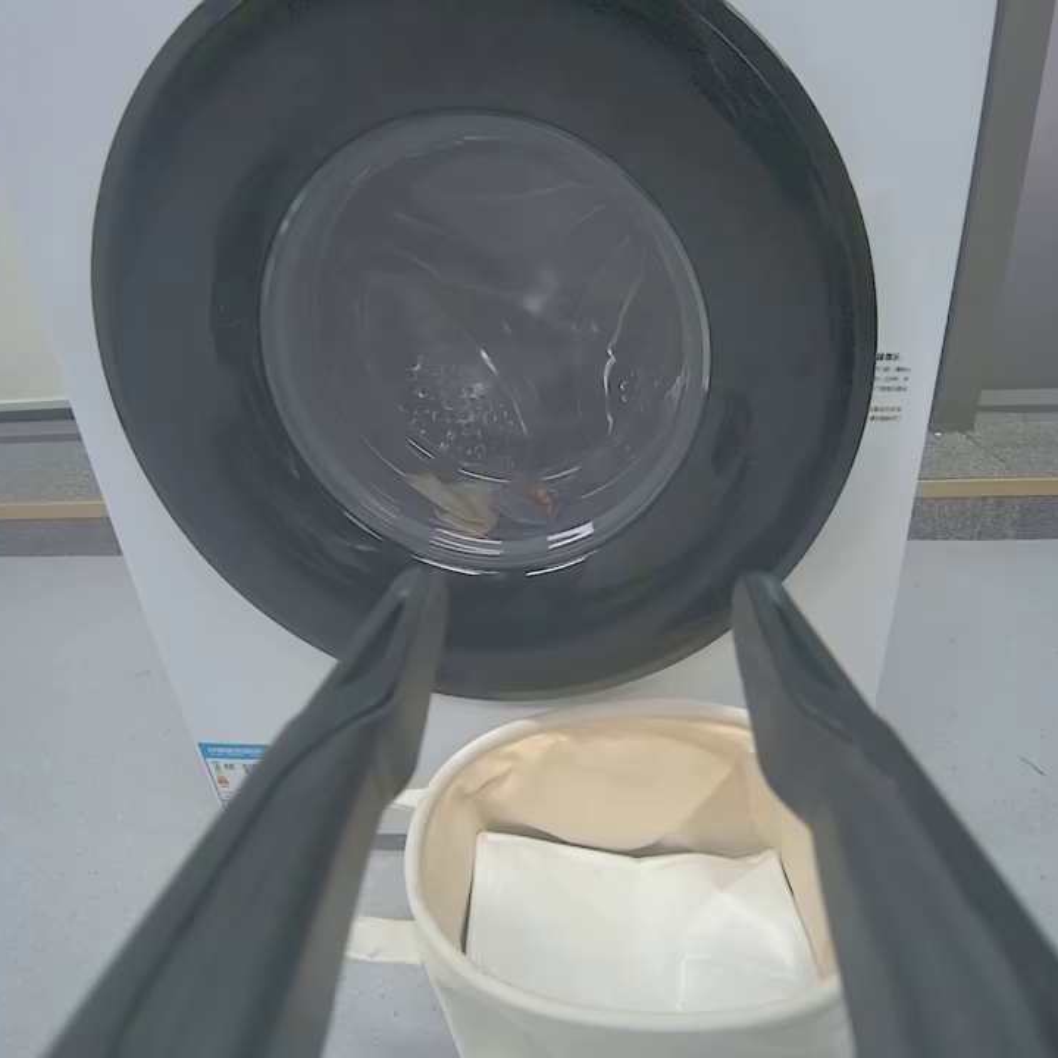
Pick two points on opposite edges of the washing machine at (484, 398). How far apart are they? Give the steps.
Actual size: about 59.7 cm
Endpoints: (71, 398), (930, 398)
Size in the image = 930 - 71 = 859 px
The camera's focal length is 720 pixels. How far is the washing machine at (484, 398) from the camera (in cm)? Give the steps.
Depth = focal length * actual size / size in the image = 720 * 59.7 / 859 = 50.0 cm
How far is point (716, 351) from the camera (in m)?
0.455
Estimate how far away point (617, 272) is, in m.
0.461
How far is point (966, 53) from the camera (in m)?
0.396
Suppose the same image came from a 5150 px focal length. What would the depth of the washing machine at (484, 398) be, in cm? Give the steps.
Depth = focal length * actual size / size in the image = 5150 * 59.7 / 859 = 357.9 cm
